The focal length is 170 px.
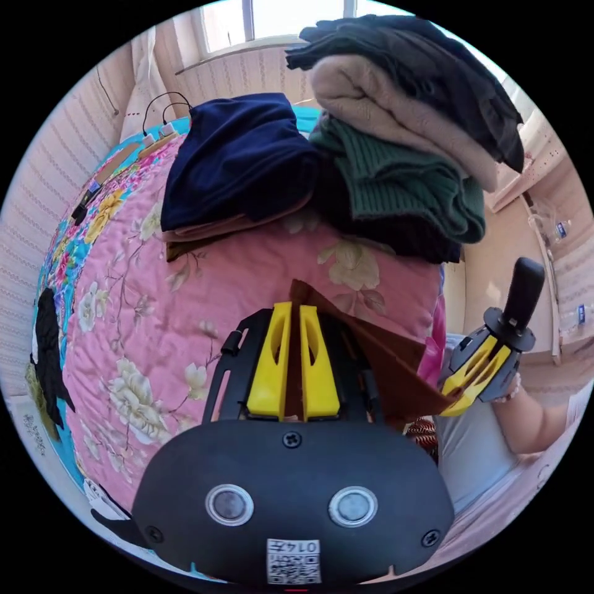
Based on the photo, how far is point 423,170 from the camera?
0.118 meters

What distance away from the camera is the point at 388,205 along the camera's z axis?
0.158 m

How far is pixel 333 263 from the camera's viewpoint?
246 mm

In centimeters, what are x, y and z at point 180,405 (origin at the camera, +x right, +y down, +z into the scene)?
(-17.6, 15.0, 19.5)

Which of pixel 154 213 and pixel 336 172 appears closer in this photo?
pixel 336 172

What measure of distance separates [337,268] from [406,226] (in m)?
0.110

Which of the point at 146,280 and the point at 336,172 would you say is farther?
the point at 146,280

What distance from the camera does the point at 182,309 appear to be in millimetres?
230

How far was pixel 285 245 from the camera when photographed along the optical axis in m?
0.249

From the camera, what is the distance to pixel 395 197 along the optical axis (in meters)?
0.153

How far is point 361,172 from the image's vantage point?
0.141 m

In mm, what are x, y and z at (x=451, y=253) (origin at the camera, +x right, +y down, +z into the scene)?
(243, -80, 211)

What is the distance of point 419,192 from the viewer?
145 mm

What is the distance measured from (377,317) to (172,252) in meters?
0.345

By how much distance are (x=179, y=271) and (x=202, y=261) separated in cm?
4.7

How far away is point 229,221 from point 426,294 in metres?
0.326

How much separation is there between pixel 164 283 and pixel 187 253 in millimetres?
64

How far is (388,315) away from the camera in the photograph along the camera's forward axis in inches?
9.02

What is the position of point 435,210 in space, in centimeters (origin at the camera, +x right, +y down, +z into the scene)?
(15.8, -10.9, 14.9)

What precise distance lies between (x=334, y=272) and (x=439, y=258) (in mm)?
177

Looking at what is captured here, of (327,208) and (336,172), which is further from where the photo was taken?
(327,208)
